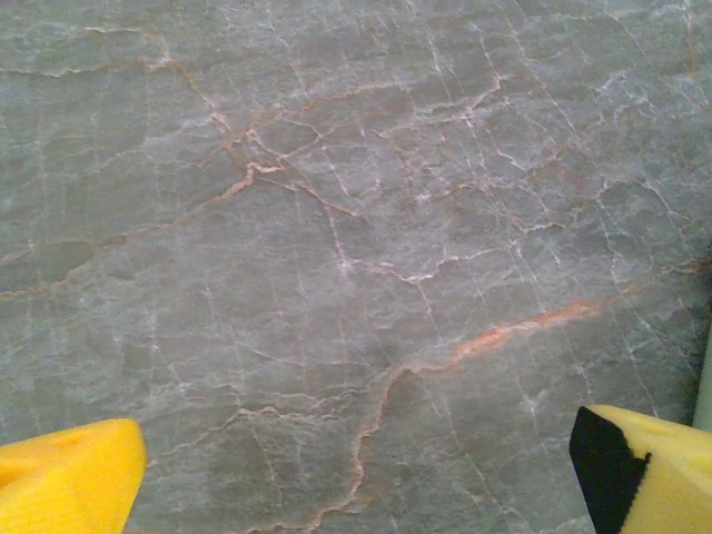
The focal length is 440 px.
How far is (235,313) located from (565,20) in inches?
7.16

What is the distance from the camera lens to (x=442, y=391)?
0.148m

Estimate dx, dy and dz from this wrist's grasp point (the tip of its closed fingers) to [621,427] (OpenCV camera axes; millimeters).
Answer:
(48, -6, -15)

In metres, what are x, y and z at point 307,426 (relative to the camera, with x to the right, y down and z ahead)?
(-0.014, 0.053, 0.147)

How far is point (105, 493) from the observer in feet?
0.266

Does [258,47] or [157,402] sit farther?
[258,47]

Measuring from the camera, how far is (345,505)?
0.460 feet

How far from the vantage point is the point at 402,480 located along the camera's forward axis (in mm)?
142

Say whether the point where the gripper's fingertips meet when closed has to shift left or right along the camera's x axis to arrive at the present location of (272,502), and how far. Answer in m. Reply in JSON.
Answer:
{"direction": "left", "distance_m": 0.027}

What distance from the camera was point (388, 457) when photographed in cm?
14.3

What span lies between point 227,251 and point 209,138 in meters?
0.049

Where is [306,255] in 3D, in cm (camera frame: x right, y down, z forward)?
(-1.6, -0.5, 16.2)

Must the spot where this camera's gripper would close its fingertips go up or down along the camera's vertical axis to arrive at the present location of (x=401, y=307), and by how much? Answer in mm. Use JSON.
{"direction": "up", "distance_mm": 21}

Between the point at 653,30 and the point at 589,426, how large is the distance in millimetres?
179

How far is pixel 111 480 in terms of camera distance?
83mm

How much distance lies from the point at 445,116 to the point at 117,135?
13.3 centimetres

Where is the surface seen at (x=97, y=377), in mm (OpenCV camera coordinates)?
(-89, 39, 153)

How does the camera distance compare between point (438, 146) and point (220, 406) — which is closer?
point (220, 406)

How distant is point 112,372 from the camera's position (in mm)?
153

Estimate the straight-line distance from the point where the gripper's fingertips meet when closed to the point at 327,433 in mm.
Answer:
57

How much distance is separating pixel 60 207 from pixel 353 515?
0.157 meters

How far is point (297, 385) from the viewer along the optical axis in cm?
15.0

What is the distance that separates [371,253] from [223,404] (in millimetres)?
74

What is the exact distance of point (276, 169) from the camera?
0.171 metres
